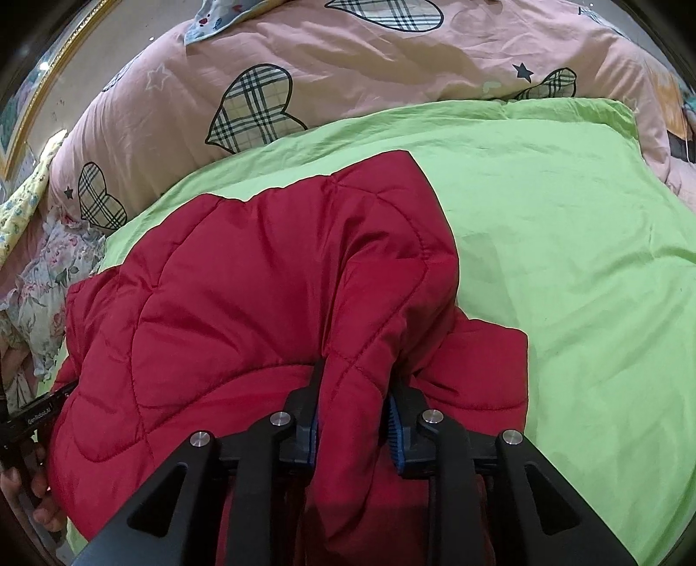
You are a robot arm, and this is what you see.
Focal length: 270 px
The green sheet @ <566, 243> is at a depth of 16.9 cm.
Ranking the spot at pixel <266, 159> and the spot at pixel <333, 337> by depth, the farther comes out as the spot at pixel <266, 159>.
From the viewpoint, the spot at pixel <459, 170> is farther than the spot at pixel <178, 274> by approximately 12.9 cm.
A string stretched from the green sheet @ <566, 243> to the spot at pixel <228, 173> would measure 49.0 cm.
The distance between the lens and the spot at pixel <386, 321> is 9.6 cm.
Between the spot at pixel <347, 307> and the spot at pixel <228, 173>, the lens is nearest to the spot at pixel <347, 307>.
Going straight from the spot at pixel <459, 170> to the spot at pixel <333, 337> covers 26.3 cm.
